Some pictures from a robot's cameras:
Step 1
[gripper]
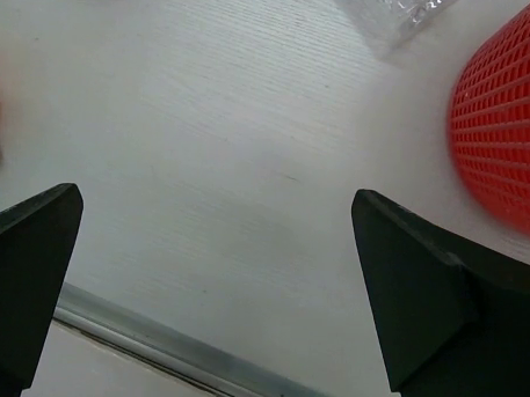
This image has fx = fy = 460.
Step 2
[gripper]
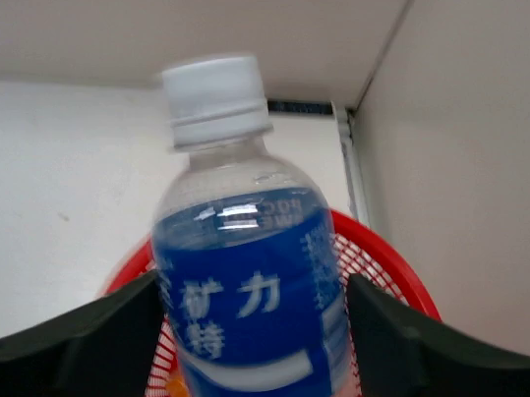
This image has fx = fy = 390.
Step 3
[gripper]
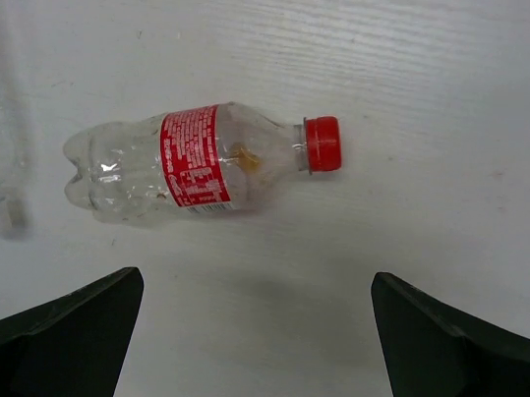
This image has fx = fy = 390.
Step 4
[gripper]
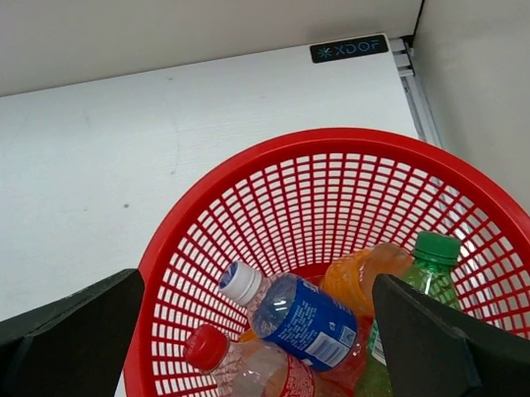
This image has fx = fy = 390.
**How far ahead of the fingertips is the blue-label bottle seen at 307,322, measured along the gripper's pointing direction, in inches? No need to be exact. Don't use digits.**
two inches

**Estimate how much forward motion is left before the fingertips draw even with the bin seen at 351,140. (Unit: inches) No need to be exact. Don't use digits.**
five inches

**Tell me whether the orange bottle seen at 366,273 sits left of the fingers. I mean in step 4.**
no

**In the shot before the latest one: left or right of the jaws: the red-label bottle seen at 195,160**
left

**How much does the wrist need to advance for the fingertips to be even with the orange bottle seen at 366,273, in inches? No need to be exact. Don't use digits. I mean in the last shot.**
four inches

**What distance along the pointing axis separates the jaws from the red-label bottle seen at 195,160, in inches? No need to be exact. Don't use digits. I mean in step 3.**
three inches

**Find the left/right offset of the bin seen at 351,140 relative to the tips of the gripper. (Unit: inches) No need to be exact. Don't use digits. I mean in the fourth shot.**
right two inches

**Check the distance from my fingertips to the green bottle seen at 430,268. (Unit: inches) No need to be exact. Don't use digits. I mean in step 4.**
six inches

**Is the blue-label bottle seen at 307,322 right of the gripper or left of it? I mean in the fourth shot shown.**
right

